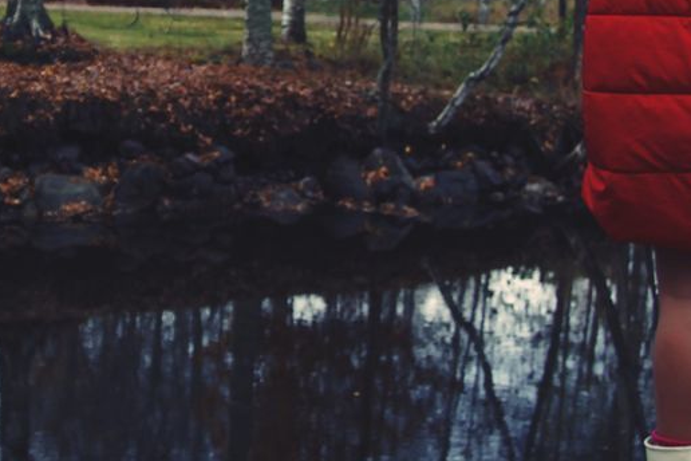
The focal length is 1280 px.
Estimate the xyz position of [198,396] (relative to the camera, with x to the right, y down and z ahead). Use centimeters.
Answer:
(-69, 77, 603)

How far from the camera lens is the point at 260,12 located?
15.4m

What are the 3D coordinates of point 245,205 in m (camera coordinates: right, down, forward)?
(-0.99, -0.24, 12.66)

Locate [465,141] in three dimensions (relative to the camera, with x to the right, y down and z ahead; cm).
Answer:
(136, -103, 1493)

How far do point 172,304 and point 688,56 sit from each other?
5.73 metres

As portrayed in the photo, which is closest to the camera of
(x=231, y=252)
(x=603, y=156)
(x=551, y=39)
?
(x=603, y=156)

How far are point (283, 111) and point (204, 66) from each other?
167cm

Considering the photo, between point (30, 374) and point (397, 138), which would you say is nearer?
point (30, 374)

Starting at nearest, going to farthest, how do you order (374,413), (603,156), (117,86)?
(603,156)
(374,413)
(117,86)

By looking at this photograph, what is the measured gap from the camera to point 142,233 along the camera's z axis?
1102cm

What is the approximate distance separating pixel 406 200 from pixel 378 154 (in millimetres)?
602

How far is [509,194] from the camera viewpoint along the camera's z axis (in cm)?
1448

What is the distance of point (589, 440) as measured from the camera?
5.68 meters

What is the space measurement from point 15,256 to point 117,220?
2075mm

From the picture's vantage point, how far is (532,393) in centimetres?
644

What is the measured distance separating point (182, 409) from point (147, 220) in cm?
612

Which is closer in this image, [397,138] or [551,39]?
[397,138]

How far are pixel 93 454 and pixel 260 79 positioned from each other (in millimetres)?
9376

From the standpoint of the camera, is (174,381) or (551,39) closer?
(174,381)

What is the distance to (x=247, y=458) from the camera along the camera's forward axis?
17.0 feet

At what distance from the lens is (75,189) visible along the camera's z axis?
11.7m

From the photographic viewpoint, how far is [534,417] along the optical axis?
6015mm

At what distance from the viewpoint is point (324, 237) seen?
11.2 meters
